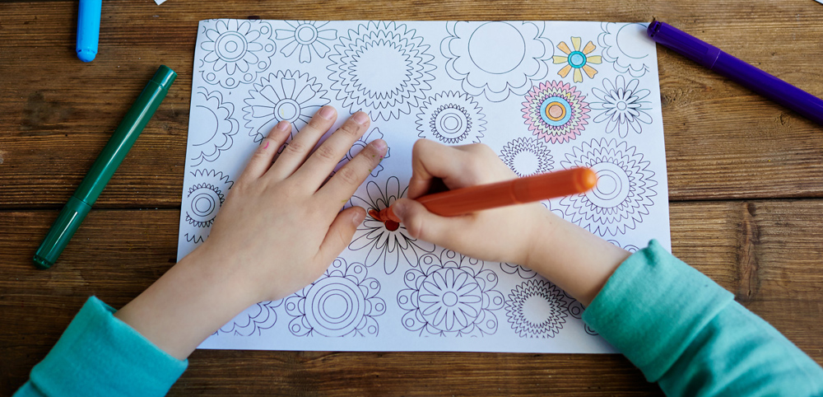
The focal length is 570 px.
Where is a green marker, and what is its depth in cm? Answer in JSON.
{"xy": [104, 167], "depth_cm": 36.1}
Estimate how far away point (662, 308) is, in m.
0.320
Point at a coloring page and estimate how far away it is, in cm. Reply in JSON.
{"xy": [441, 105], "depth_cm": 37.6}
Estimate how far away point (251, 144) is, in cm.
37.3
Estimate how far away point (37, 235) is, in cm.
36.3
